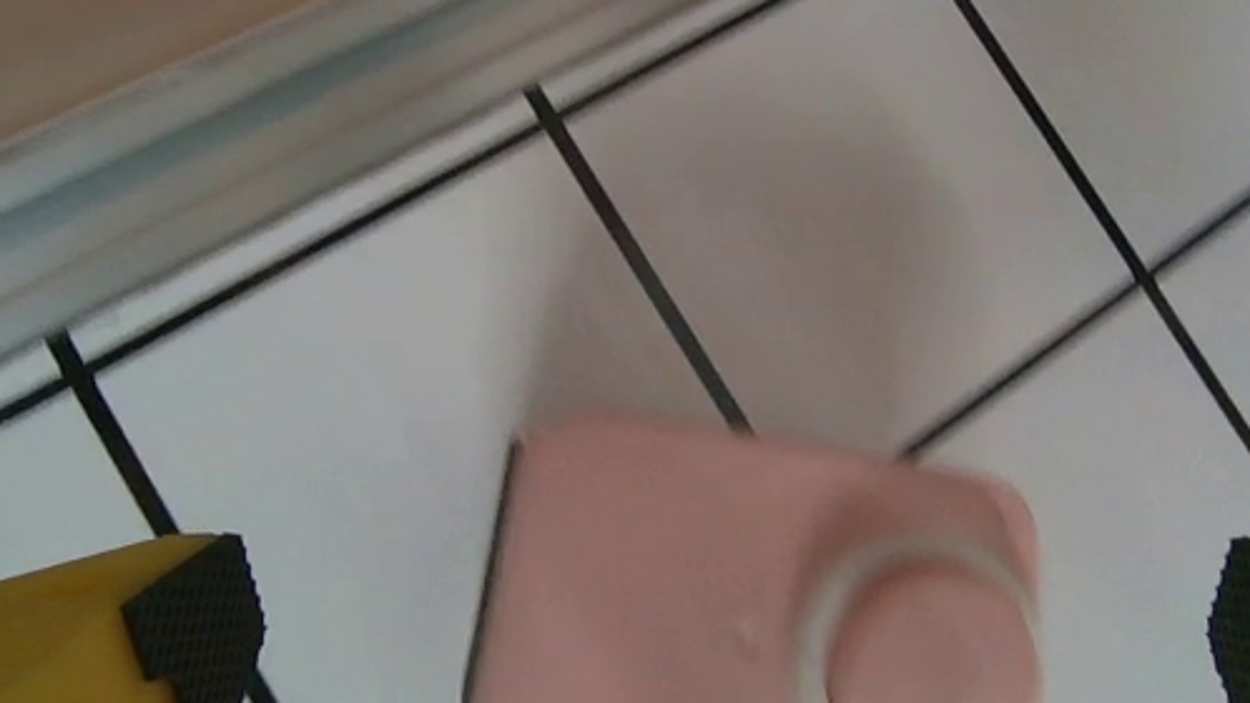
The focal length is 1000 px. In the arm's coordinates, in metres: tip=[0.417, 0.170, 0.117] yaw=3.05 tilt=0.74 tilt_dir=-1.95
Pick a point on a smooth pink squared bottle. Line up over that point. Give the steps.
Smooth pink squared bottle: at (739, 631)
Spot straight below the gripper: (652, 549)
Offset right in the picture: about 0.012 m
Offset up in the picture: about -0.011 m
Picture right, in the arm's axes = (cos(yaw), sin(yaw)) = (cos(3.05), sin(3.05)) = (-0.996, 0.091)
Picture up, in the arm's axes = (-sin(yaw), cos(yaw)) = (-0.091, -0.996)
Move = offset right * picture right + offset up * picture up = 0.012 * (-0.996, 0.091) + (-0.011) * (-0.091, -0.996) = (-0.011, 0.012) m
Goal = tip + move = (0.417, 0.170) + (-0.011, 0.012) = (0.406, 0.182) m
Distance to move = sqrt((-0.011)^2 + 0.012^2) = 0.016 m
Lined up before the move (within 0.02 m)? 0.016 < 0.02, so yes
